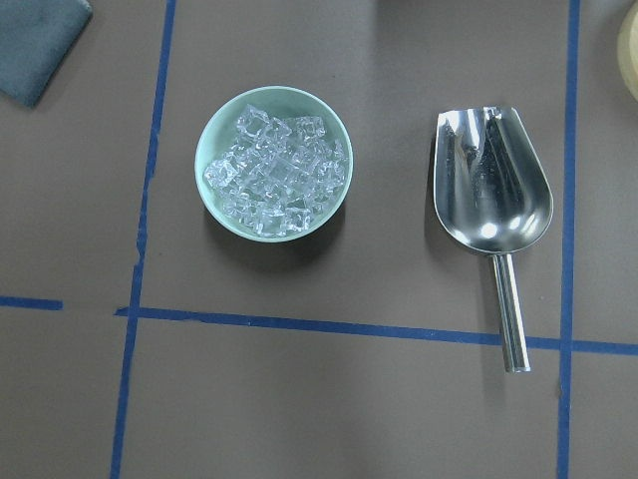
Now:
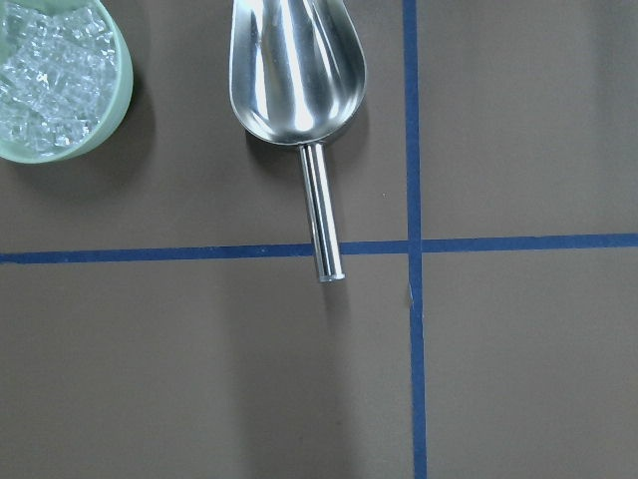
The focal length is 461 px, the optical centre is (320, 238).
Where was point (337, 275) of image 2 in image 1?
[526, 368]
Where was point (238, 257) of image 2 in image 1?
[409, 338]
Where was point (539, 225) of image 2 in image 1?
out of view
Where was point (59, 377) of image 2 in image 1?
[226, 432]
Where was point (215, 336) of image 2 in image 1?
[381, 407]
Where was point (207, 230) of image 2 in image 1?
[383, 310]
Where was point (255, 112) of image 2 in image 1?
[451, 220]
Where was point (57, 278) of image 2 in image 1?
[237, 339]
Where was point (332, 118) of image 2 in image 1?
[517, 233]
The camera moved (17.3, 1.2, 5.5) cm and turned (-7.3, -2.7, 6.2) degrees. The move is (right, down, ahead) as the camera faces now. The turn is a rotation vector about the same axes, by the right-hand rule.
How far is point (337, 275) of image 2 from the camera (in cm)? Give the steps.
In image 1: (526, 368)
Lens distortion: small
With the camera's turn undone = (526, 368) rotated by (7.3, 2.7, -6.2) degrees = (557, 285)
Shift in x = 557 - 337 = 220 px
Pixels from centre = 557 - 320 = 237 px
Depth = (focal length * move right - pixels from centre * move ahead) / shift = (461 * 17.3 - 237 * 5.5) / 220 = (7975.3 - 1303.5) / 220 = 6671.8 / 220 = 30.3 cm
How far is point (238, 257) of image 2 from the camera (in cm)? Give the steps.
In image 1: (409, 338)
Lens distortion: small
With the camera's turn undone = (409, 338) rotated by (7.3, 2.7, -6.2) degrees = (437, 267)
Shift in x = 437 - 238 = 199 px
Pixels from centre = 437 - 320 = 117 px
Depth = (focal length * move right - pixels from centre * move ahead) / shift = (461 * 17.3 - 117 * 5.5) / 199 = (7975.3 - 643.5) / 199 = 7331.8 / 199 = 36.8 cm
